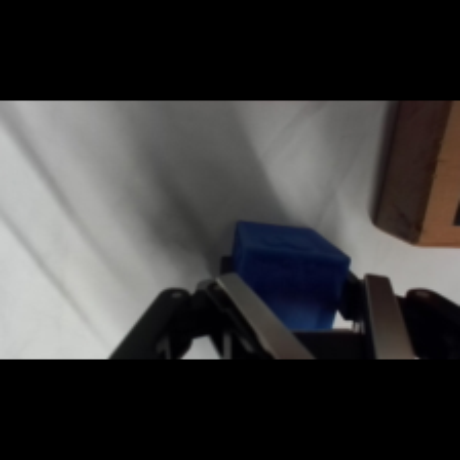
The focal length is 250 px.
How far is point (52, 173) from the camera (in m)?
0.157
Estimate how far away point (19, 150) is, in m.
0.153
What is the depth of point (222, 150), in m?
0.158
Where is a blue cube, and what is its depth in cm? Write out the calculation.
Location: (298, 274)
Endpoints: (237, 272), (343, 283)
Size in the image = √((343 − 237)² + (283 − 272)²) = 107 px
Real size ≈ 5.4 cm
Depth = focal length × real size ÷ size in the image = 250 × 5.4 ÷ 107 = 12.6 cm
